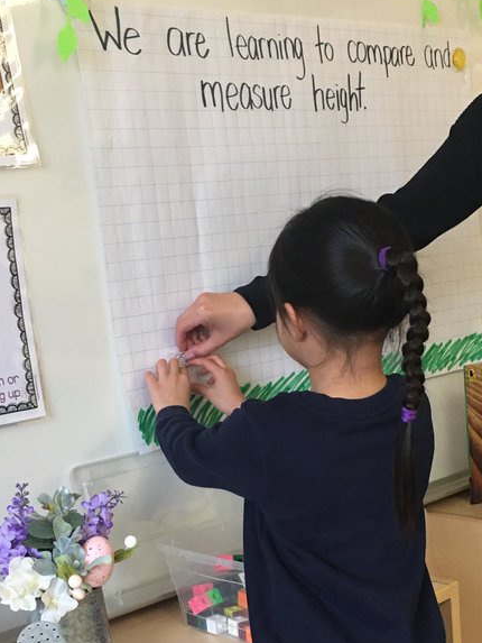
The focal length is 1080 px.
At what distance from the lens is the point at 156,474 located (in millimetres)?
1432

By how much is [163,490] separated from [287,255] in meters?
0.40

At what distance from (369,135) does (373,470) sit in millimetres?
712

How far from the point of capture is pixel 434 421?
1.87 m

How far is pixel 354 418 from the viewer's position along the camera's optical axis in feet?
3.84

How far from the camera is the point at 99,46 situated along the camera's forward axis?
136 centimetres

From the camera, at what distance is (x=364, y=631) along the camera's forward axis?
118 centimetres

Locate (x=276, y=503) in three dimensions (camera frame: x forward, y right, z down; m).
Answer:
(1.17, 0.04, 0.20)

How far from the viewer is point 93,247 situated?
1363mm

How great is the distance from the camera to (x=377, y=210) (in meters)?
1.24

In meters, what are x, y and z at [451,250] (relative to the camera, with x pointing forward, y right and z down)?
(1.89, 0.36, -0.12)

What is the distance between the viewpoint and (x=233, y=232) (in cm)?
153

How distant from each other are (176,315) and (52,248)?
210 mm

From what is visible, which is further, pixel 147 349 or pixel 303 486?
pixel 147 349

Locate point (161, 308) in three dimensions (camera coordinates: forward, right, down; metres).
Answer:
(1.43, -0.10, -0.02)

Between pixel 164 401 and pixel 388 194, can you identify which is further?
pixel 388 194

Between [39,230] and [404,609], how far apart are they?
0.61m

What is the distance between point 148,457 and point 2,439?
0.73ft

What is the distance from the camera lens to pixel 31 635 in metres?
1.09

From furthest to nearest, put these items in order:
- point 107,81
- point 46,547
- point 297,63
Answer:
point 297,63 > point 107,81 > point 46,547

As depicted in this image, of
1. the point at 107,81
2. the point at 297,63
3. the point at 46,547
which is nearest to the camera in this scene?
the point at 46,547

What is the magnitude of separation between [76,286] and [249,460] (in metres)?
0.33

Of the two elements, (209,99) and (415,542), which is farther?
(209,99)
